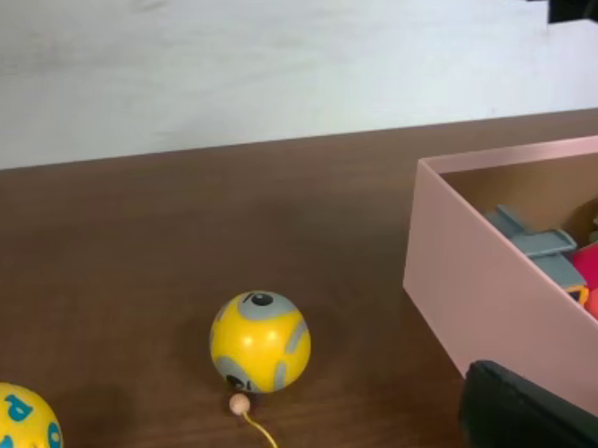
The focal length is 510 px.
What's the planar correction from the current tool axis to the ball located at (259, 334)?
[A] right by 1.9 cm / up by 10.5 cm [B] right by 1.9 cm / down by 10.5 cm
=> [B]
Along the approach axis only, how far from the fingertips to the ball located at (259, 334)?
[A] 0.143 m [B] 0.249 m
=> [A]
